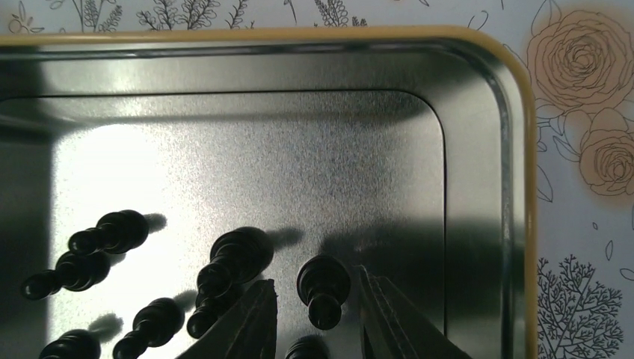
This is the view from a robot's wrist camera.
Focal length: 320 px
sideways offset of the open tin @ 516,188 from fingertips:
right by 1.7 in
Up/down (gripper camera) from the gripper axis to the open tin @ 516,188:
up
